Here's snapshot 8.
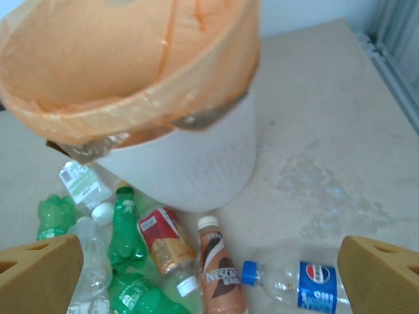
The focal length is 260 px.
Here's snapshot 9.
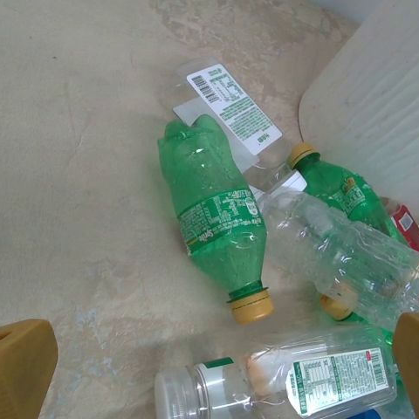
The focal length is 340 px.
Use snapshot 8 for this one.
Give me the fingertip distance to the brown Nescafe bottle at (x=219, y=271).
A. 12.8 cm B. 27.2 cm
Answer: B
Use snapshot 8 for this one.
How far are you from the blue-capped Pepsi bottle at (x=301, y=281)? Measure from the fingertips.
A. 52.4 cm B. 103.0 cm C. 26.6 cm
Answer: C
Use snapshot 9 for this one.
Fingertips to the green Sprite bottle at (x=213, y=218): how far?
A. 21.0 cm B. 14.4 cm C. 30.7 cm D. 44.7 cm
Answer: B
